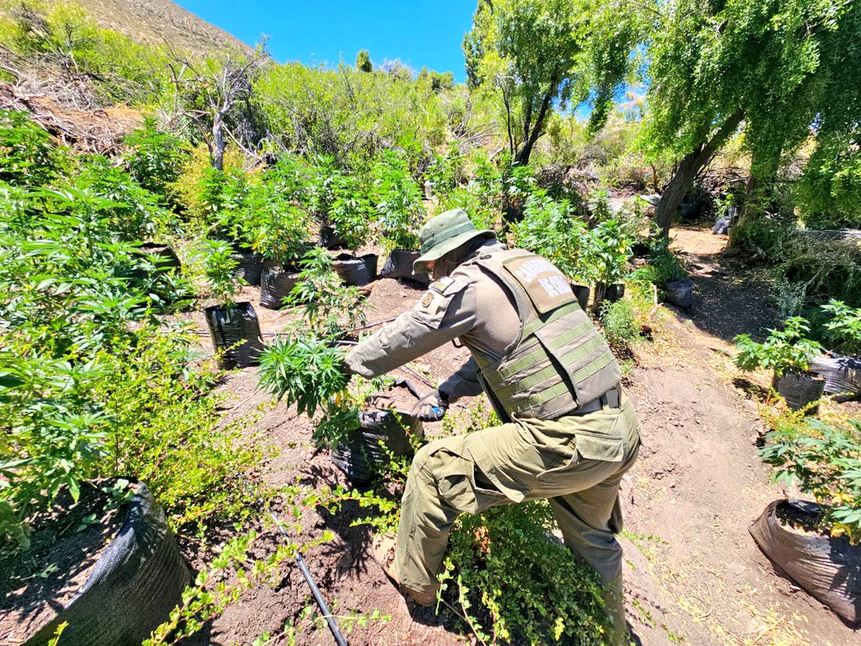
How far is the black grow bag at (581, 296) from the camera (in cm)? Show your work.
Opposite edges: (573, 283), (586, 310)
Physical span ~ 40.8 cm
Span in pixels = sqrt((586 - 573)**2 + (310 - 283)**2) = 30 px
Focal length ~ 350 px
Depth = focal length * physical span / span in pixels = 350 * 40.8 / 30 = 476.0 cm
